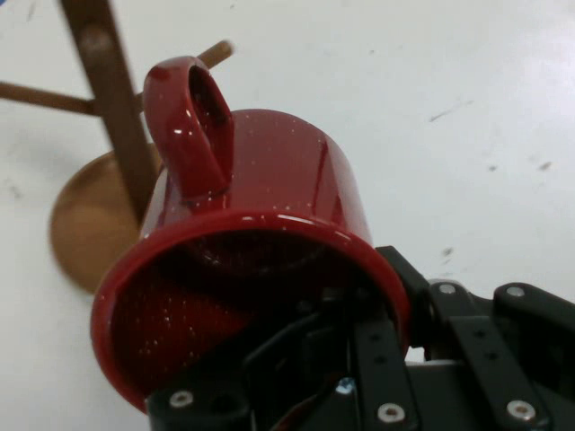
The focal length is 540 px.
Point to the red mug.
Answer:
[260, 243]

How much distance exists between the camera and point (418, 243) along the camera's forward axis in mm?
429

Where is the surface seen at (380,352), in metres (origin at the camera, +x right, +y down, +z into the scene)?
(0.019, 0.029, 0.115)

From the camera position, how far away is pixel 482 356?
0.359 ft

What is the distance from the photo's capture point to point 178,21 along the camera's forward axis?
1.791ft

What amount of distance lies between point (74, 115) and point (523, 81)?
420mm

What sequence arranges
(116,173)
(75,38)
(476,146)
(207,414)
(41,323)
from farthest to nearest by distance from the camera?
(476,146) > (116,173) > (41,323) > (75,38) > (207,414)

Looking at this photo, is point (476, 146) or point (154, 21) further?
point (154, 21)

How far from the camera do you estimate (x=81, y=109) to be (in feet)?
0.97

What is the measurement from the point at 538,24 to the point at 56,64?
0.49m

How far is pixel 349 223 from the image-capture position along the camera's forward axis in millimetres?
146

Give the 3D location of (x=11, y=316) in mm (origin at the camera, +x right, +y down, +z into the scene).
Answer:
(-191, 71, 380)

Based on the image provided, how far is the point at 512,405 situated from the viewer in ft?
0.31

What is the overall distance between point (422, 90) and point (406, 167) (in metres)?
0.10

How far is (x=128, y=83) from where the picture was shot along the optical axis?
11.02 inches

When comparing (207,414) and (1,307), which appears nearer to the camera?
(207,414)

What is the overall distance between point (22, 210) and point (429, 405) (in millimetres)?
397

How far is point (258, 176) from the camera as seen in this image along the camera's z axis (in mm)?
149
